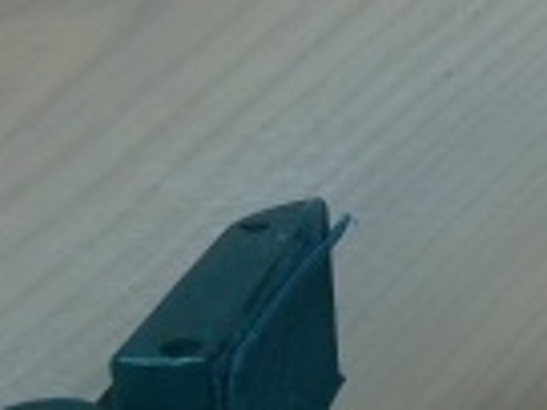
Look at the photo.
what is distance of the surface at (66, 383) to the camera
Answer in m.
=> 0.144
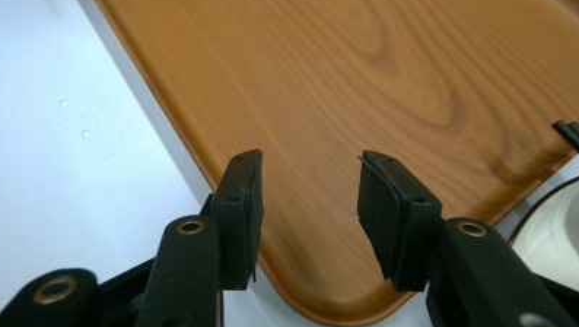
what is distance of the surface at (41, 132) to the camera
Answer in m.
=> 0.148
